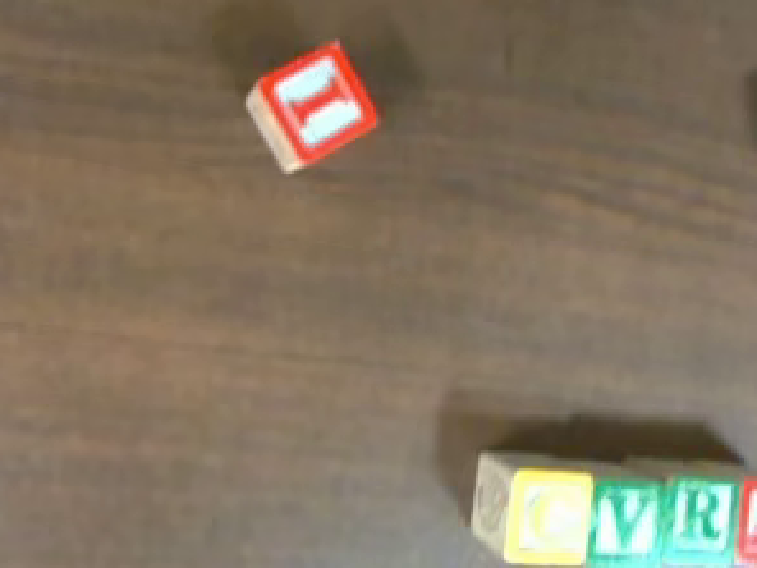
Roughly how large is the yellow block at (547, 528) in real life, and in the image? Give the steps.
Actual span ≈ 3.1 cm
Edge pixels: (545, 563), (551, 471)
Span in pixels = √((551 − 545)² + (563 − 471)²) = 92 px
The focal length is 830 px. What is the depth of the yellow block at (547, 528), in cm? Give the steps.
Distance = focal length × actual span / span in pixels = 830 × 3.1 / 92 = 28.0 cm
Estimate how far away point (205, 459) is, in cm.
27.8
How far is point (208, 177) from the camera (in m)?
0.28
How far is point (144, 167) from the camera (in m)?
0.28
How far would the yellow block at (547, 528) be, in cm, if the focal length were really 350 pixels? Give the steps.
Distance = focal length × actual span / span in pixels = 350 × 3.1 / 92 = 11.8 cm
